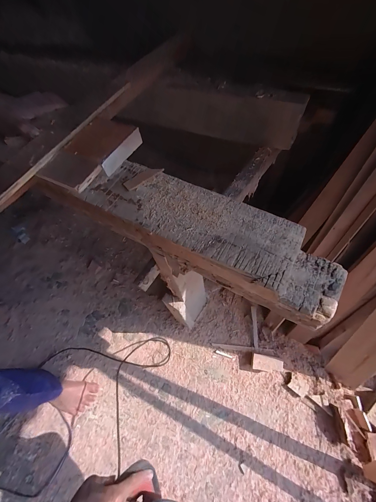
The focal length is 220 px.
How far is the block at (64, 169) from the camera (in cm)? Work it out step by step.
Edges: (36, 175), (101, 167)
Real size: about 11.4 cm
Apparent size = sqrt((101 - 36)^2 + (175 - 167)^2) = 65 px
Depth = focal length * real size / apparent size = 220 * 11.4 / 65 = 38.6 cm
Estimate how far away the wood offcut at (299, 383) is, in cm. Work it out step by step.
Edges: (290, 377), (308, 392)
Real size: about 8.7 cm
Apparent size = sqrt((308 - 290)^2 + (392 - 377)^2) = 23 px
Depth = focal length * real size / apparent size = 220 * 8.7 / 23 = 83.2 cm
